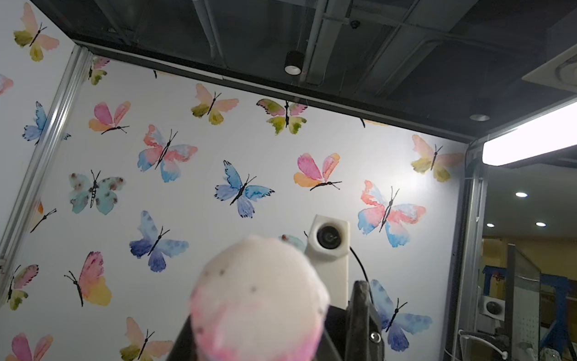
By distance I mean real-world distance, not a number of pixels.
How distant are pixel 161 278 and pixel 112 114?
16.10 inches

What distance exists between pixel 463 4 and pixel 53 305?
2.829m

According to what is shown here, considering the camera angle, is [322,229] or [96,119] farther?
[96,119]

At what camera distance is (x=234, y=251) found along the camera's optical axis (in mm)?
70

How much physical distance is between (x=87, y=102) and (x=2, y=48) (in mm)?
218

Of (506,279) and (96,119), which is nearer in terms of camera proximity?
(506,279)

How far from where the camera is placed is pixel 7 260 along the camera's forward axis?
66.4 centimetres

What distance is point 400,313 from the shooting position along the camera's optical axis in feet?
2.443

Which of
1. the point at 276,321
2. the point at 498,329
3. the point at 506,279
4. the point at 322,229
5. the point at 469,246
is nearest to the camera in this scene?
the point at 276,321

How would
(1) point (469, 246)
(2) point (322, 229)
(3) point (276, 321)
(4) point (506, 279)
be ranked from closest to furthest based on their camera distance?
(3) point (276, 321) < (2) point (322, 229) < (4) point (506, 279) < (1) point (469, 246)

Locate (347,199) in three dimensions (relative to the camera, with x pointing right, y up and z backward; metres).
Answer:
(0.134, -0.038, -0.764)

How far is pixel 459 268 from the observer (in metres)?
0.748

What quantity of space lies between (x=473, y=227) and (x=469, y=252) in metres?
0.053

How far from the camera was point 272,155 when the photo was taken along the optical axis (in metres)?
0.761

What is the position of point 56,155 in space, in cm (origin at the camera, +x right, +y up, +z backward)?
(-60.1, 6.0, -71.6)

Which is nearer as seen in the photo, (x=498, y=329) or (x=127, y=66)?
(x=498, y=329)

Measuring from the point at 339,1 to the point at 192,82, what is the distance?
73.34 inches

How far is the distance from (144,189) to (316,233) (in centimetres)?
58.8

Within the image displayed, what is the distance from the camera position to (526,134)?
0.614 metres

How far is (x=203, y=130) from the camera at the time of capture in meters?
0.753

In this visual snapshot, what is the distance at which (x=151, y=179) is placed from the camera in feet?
2.394

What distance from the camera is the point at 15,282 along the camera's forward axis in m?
0.677

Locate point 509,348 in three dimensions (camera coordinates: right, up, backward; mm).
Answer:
(344, -247, -568)
